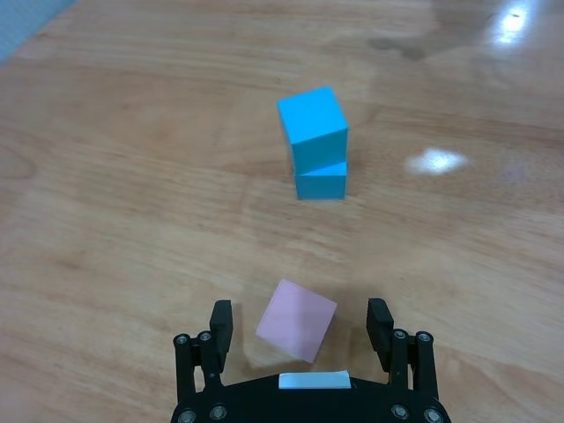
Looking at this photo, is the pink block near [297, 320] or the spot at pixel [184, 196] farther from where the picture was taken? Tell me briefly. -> The spot at pixel [184, 196].
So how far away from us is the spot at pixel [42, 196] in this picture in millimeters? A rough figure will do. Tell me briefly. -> I'd estimate 255 mm.
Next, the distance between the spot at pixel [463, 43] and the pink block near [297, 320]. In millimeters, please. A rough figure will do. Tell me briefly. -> They're about 242 mm apart.
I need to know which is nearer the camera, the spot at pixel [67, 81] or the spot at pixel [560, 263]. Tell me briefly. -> The spot at pixel [560, 263] is closer.
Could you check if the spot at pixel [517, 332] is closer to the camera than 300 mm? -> Yep.
